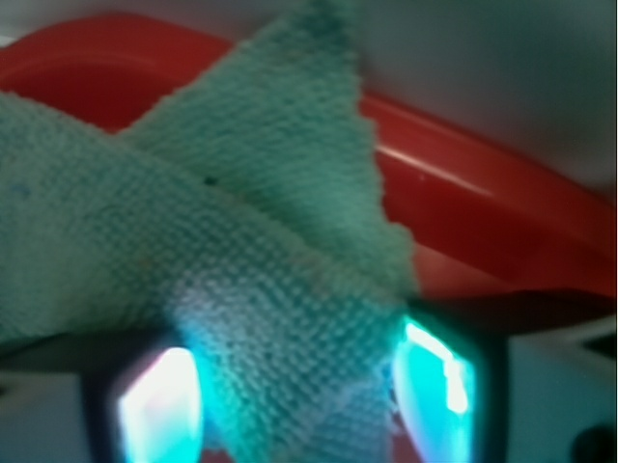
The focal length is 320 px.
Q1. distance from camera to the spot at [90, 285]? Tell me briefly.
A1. Somewhere near 60mm.

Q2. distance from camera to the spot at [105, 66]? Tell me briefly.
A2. Somewhere near 62mm.

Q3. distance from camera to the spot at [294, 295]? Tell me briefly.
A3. Somewhere near 58mm.

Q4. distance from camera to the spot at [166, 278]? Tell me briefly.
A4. Somewhere near 59mm.

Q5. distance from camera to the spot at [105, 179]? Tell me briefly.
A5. Somewhere near 59mm.

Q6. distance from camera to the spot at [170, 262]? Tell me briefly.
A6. Somewhere near 59mm.

